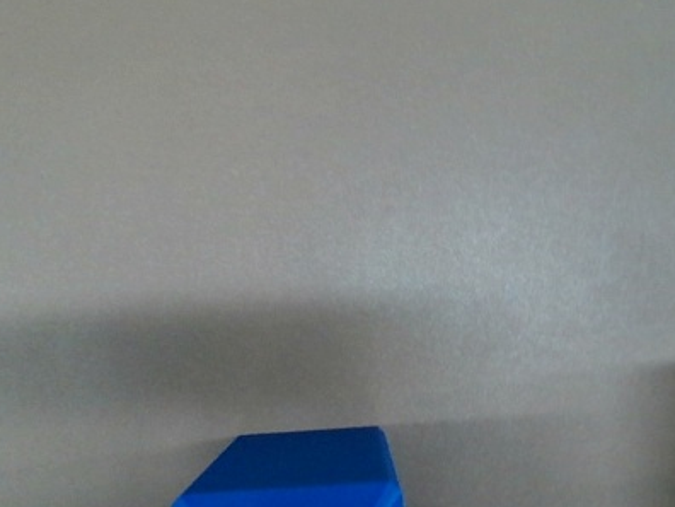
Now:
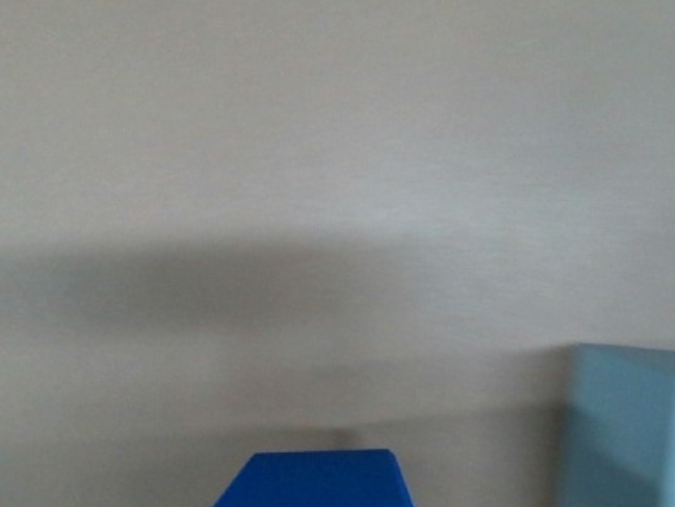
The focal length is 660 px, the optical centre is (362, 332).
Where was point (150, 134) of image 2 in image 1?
[214, 135]
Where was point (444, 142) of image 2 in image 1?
[556, 132]
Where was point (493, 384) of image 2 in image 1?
[629, 417]
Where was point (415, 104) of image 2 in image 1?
[520, 91]
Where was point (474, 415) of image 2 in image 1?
[608, 455]
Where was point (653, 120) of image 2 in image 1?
out of view
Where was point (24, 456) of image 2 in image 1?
out of view
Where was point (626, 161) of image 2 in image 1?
out of view
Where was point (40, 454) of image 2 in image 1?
out of view
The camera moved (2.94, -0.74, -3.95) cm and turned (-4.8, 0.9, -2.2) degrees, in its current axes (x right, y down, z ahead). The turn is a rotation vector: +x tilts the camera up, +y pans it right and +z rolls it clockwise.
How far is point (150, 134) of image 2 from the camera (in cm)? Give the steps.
Same point in image 1: (214, 135)
Lens distortion: small
With the camera's turn undone = (214, 135) rotated by (4.8, -0.9, 2.2) degrees = (208, 66)
Shift in y = 66 - 134 = -68 px
Pixels from centre = 66 - 332 = -266 px
Depth = (focal length · move down - pixels from centre · move ahead) / shift = (660 · (-0.74) - (-266) · (-3.95)) / (-68) = (-488.4 - 1050.7) / (-68) = -1539.1 / (-68) = 22.6 cm
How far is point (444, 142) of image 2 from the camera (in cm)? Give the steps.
Same point in image 1: (556, 132)
Lens distortion: small
With the camera's turn undone = (556, 132) rotated by (4.8, -0.9, 2.2) degrees = (559, 79)
Shift in x = 559 - 444 = 115 px
Pixels from centre = 559 - 362 = 197 px
Depth = (focal length · move right - pixels from centre · move ahead) / shift = (660 · 2.94 - 197 · (-3.95)) / 115 = (1940.4 - (-778.15)) / 115 = 2718.55 / 115 = 23.6 cm
